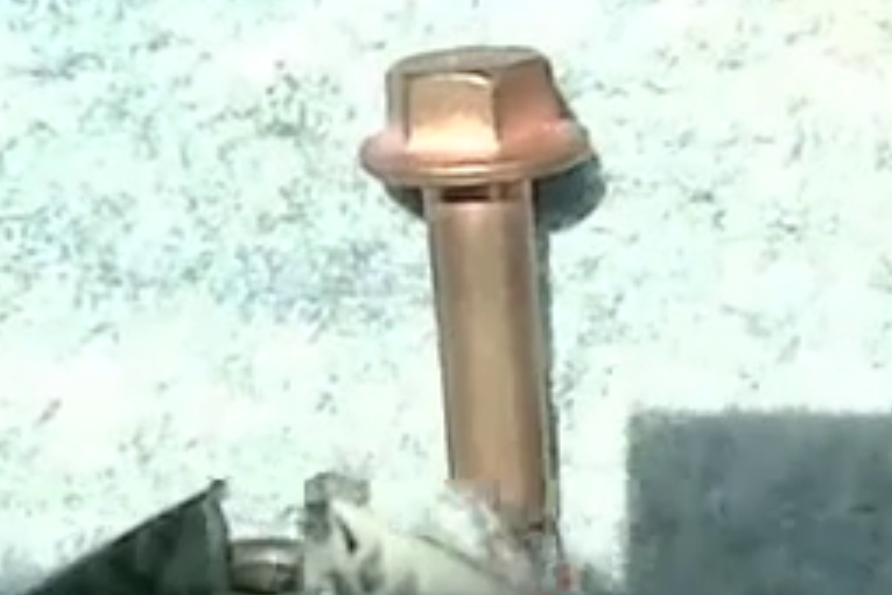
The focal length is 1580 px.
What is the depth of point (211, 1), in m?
0.149
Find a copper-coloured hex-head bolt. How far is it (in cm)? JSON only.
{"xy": [480, 120], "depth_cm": 13.5}
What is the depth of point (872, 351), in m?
0.156
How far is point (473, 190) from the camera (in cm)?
14.0
